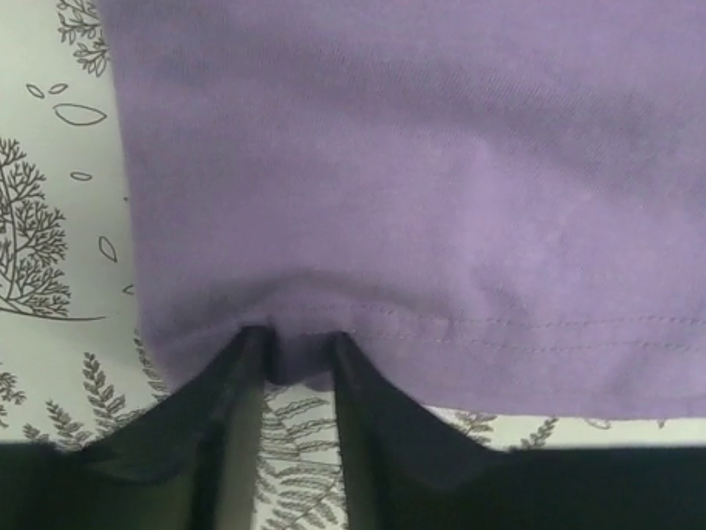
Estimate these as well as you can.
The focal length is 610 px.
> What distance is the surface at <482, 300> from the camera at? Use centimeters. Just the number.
14.7
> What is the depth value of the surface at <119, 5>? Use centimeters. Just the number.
11.6
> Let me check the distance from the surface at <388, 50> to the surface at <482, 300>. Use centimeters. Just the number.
6.2
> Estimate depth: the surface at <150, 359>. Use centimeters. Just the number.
15.3
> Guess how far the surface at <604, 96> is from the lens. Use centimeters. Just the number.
12.7
